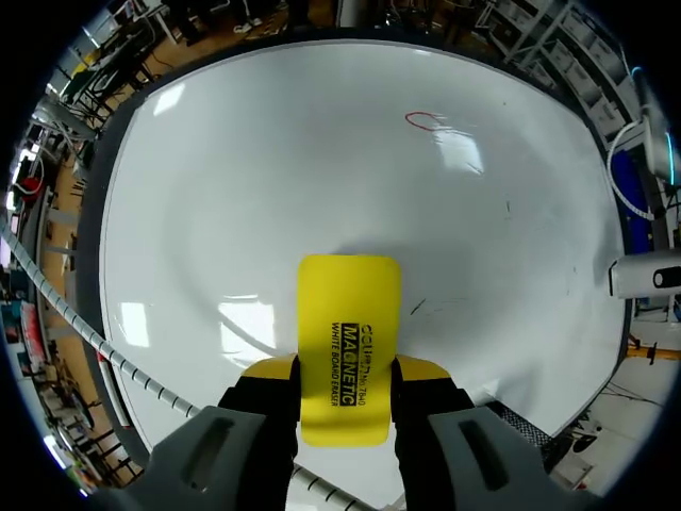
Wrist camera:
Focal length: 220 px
Relative to the camera, is the point at column 344, row 305 nearer than the point at column 448, row 286? yes
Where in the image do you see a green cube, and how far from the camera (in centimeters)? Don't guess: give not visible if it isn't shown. not visible
Looking at this photo, what's the depth of the eraser? Report lengths in centimeters. Don't guess: give not visible if it isn't shown. 9.6cm
